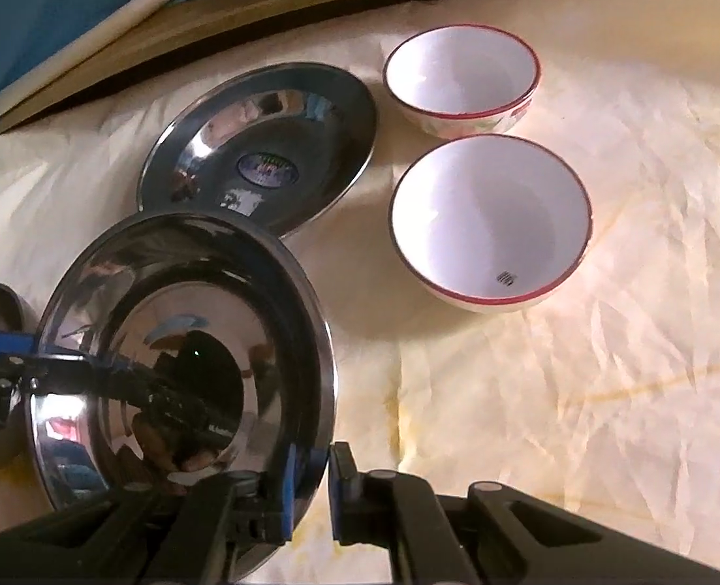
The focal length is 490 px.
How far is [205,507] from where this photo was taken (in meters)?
0.08

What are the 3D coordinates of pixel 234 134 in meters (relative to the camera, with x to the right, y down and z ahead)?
(-0.085, -0.111, 0.317)

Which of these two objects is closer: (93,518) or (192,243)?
(93,518)

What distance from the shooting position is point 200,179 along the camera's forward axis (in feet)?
1.00

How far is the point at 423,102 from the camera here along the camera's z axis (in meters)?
0.27

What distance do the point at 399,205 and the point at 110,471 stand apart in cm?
17.0

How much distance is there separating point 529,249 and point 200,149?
0.736 ft

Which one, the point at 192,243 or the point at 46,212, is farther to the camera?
the point at 46,212

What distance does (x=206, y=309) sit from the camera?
0.603 ft

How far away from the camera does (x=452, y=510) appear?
0.288 ft

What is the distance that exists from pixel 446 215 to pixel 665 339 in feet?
0.39

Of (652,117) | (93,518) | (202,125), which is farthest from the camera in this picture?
(202,125)

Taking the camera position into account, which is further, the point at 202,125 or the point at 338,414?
the point at 202,125

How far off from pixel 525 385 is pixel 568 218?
2.93 inches

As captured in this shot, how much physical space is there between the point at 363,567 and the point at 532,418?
92 millimetres

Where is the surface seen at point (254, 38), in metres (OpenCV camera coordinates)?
(-0.078, -0.204, 0.341)

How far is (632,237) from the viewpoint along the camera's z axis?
212mm

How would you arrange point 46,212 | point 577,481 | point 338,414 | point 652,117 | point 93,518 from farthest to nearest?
point 46,212
point 652,117
point 338,414
point 577,481
point 93,518

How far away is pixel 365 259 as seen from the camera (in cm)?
24.3

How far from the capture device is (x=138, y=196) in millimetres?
283

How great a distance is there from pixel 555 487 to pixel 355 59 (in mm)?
293

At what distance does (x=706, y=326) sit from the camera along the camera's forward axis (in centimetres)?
18.2

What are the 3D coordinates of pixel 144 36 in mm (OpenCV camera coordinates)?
(-160, -203, 311)
